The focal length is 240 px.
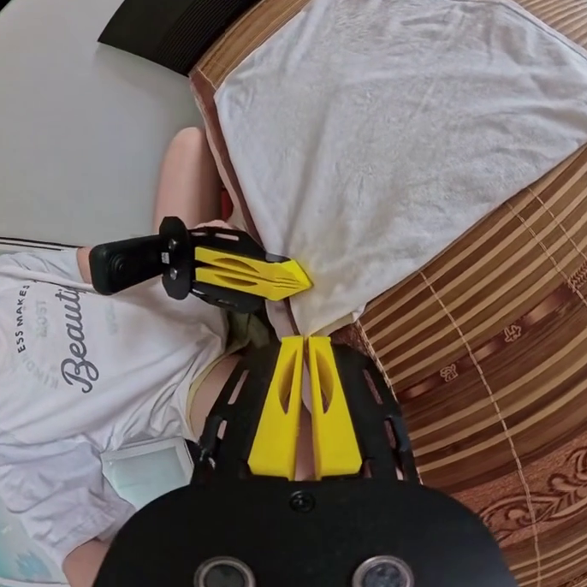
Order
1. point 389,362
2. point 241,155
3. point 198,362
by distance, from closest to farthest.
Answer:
point 389,362
point 241,155
point 198,362

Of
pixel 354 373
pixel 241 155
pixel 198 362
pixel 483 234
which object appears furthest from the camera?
pixel 198 362

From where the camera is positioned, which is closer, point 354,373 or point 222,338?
point 354,373

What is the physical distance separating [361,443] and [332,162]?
0.237 meters

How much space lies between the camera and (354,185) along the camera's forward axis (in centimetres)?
20.1

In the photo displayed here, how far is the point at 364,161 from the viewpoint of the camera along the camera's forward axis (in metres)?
0.196

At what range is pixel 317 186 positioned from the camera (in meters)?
0.228

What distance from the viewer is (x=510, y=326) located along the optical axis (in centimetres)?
11.6

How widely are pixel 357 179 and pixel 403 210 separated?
0.195 feet

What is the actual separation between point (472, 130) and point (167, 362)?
56.4 centimetres

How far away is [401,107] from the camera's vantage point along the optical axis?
0.172 meters

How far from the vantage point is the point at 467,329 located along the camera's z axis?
0.451 ft

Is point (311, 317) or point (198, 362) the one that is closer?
point (311, 317)

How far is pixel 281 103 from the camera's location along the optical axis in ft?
0.927

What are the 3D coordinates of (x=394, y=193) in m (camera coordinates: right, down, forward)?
(0.078, -0.079, 0.171)

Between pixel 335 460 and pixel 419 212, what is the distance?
166 mm

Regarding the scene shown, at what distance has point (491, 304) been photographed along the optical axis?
5.04 inches

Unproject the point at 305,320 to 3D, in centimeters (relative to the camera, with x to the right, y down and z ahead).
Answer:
(1.1, 2.5, 22.1)

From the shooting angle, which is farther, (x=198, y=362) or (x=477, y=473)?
(x=198, y=362)

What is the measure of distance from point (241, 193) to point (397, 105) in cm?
23.2

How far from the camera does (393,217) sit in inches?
6.62

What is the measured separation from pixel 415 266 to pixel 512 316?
0.076 meters

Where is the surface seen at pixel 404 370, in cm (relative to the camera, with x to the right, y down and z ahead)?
(8.4, 5.7, 16.5)
